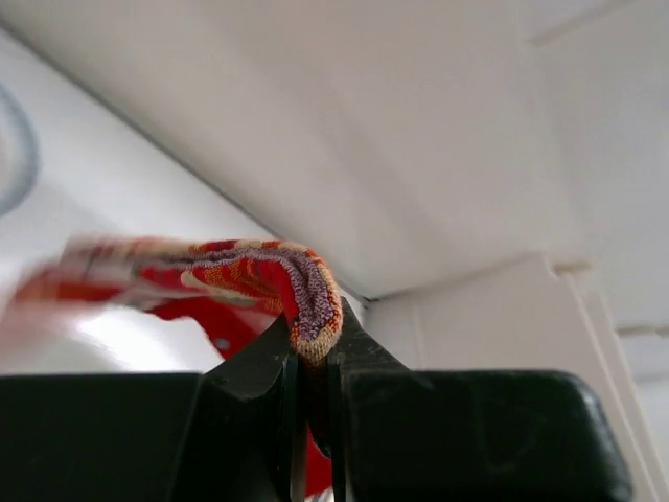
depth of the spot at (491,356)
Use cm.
95.4
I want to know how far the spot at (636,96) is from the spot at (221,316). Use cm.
67.2
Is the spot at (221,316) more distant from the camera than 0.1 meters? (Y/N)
Y
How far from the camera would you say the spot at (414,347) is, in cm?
107.6
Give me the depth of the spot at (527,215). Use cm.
82.7
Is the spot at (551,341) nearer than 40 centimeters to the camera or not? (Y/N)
N
